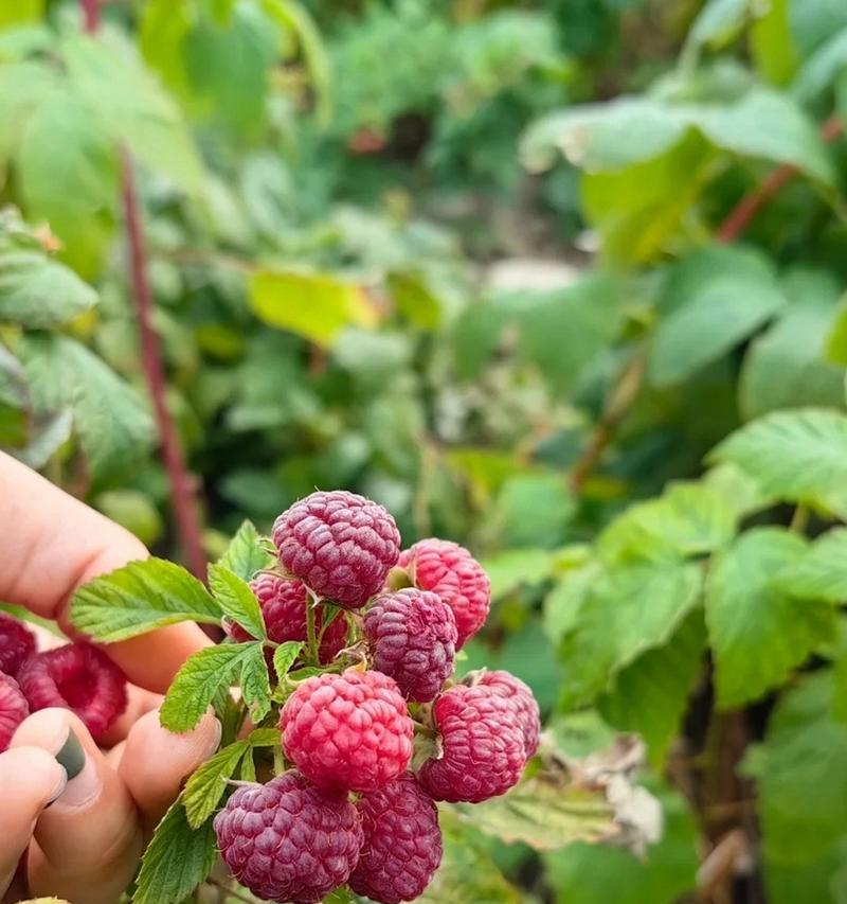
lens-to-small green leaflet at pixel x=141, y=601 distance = 293 millimetres
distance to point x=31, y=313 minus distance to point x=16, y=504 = 67 millimetres
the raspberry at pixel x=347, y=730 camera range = 251 millimetres
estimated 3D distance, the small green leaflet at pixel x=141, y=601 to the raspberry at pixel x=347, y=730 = 61 millimetres
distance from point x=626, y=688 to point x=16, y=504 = 179 millimetres
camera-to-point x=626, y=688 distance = 420 millimetres
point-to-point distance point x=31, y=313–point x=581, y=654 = 166 millimetres
